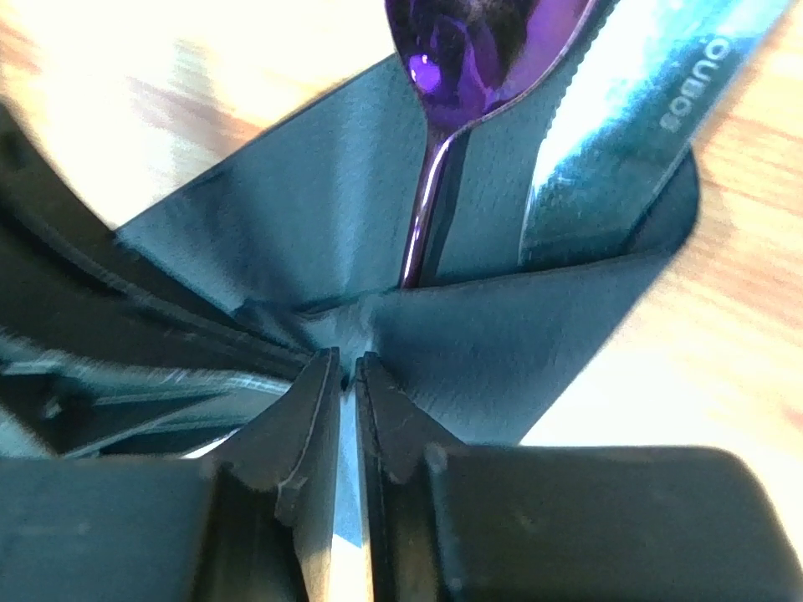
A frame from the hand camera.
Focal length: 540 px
Pushing the serrated knife near (636, 113) from its right side in the image, would it travel toward the middle or the edge of the photo?
the middle
Moving the purple-tinted spoon near (473, 50) only sideways to close the gap with the serrated knife near (636, 113), does it go right or left?
right
